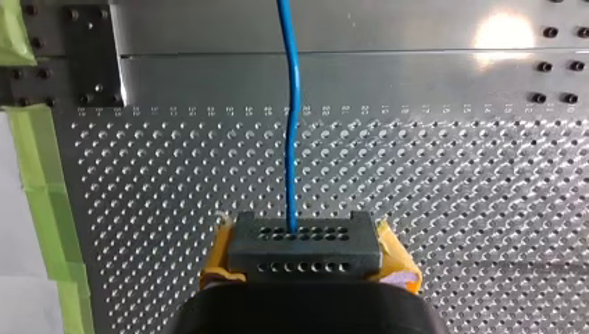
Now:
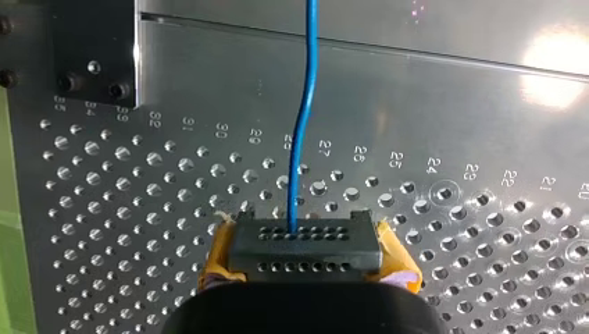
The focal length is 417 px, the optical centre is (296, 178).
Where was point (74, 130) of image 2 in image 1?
[91, 125]
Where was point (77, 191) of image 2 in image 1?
[97, 162]
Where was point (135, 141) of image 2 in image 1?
[127, 126]
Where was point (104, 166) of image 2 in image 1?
[111, 144]
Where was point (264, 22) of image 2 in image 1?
[185, 50]
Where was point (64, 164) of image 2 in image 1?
[88, 147]
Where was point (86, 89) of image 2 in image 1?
[95, 101]
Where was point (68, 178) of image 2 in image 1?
[91, 155]
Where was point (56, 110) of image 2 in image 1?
[80, 116]
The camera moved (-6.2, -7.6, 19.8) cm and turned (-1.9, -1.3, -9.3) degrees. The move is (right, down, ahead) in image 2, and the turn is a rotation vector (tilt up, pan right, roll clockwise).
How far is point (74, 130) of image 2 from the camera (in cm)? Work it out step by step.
In image 1: (91, 125)
Lens distortion: small
Without the rotation = (91, 125) rotated by (1.9, 1.3, 9.3) degrees = (114, 80)
Parallax in y = 80 - 130 = -50 px
Pixels from centre = 80 - 178 = -98 px
Depth = (focal length * move down - pixels from centre * move ahead) / parallax = (417 * (-7.6) - (-98) * 19.8) / (-50) = (-3169.2 - (-1940.4)) / (-50) = -1228.8 / (-50) = 24.6 cm
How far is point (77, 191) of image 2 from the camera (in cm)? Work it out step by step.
In image 1: (97, 162)
Lens distortion: small
Without the rotation = (97, 162) rotated by (1.9, 1.3, 9.3) degrees = (114, 117)
Parallax in y = 117 - 191 = -74 px
Pixels from centre = 117 - 178 = -61 px
Depth = (focal length * move down - pixels from centre * move ahead) / parallax = (417 * (-7.6) - (-61) * 19.8) / (-74) = (-3169.2 - (-1207.8)) / (-74) = -1961.4 / (-74) = 26.5 cm
